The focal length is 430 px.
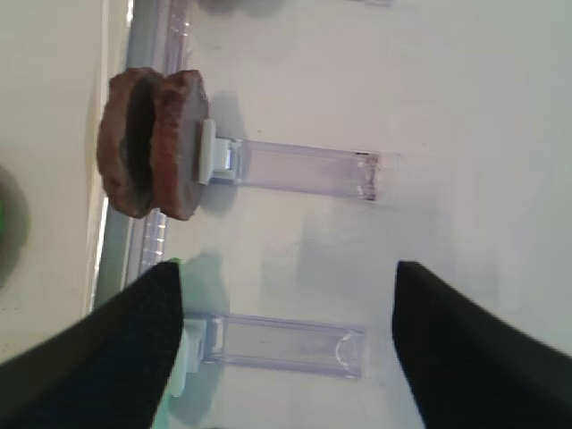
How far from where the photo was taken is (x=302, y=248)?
314 millimetres

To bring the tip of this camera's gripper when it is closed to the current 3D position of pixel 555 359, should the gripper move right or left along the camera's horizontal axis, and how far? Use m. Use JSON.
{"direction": "right", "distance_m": 0.044}

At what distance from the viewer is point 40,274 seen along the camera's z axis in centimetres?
30.6

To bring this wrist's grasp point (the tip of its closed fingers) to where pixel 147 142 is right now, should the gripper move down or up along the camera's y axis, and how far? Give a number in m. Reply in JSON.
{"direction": "up", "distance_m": 0.057}

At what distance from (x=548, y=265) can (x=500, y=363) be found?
0.960ft

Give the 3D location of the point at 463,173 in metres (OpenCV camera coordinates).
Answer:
(0.127, -0.019, 0.320)

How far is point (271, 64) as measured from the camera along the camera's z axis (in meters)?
0.32

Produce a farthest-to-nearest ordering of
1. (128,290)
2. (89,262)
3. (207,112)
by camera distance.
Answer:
(89,262), (207,112), (128,290)

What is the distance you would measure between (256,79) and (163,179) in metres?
0.13

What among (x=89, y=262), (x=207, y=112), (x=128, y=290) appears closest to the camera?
(x=128, y=290)

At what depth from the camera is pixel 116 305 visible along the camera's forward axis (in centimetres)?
9.2

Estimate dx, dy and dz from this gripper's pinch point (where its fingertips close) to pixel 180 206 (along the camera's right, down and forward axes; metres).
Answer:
(-0.058, -0.022, 0.115)

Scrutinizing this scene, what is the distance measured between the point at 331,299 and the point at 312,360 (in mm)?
44

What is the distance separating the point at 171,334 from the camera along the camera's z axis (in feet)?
0.37

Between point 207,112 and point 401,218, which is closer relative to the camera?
point 207,112

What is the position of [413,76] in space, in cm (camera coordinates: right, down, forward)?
(9.2, -9.1, 32.2)

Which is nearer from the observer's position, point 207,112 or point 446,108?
point 207,112

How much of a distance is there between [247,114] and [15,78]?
16.5cm

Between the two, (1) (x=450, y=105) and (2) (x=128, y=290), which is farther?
(1) (x=450, y=105)

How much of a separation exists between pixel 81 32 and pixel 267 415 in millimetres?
301

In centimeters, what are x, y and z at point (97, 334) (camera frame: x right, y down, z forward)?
(-3.5, 2.5, 8.1)

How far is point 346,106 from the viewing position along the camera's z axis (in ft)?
1.05

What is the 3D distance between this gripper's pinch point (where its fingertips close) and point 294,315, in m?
0.20

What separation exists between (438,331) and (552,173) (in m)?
0.28

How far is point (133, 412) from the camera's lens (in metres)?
0.09

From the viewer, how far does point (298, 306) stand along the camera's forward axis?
311 mm

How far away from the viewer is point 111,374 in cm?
7.8
